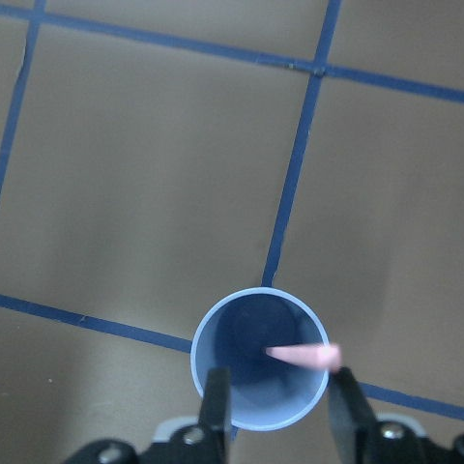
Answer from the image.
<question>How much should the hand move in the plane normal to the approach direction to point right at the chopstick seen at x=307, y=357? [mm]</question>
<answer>right: 29 mm, down: 39 mm</answer>
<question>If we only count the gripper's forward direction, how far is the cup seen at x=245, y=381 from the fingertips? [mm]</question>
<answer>149 mm</answer>
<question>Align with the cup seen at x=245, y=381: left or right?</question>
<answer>left</answer>
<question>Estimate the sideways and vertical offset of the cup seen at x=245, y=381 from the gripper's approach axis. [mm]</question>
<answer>left: 13 mm, down: 64 mm</answer>
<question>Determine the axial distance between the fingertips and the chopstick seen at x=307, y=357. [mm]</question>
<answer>131 mm</answer>
